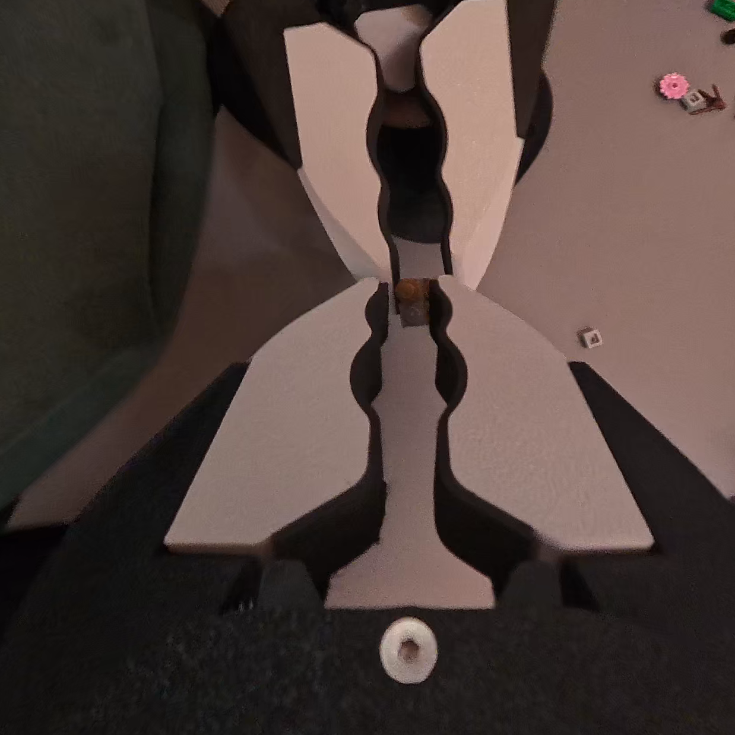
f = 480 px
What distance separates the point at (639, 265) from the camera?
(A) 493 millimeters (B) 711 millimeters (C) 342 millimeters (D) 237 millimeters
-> (D) 237 millimeters
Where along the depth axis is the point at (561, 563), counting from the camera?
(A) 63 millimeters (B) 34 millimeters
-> (A) 63 millimeters
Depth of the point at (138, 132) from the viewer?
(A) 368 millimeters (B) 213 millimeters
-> (B) 213 millimeters
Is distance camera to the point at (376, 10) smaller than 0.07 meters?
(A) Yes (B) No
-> (B) No
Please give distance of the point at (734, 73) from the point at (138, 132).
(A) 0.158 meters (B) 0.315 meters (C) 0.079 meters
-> (B) 0.315 meters
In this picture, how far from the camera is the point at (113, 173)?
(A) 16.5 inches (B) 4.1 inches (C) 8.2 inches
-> (C) 8.2 inches
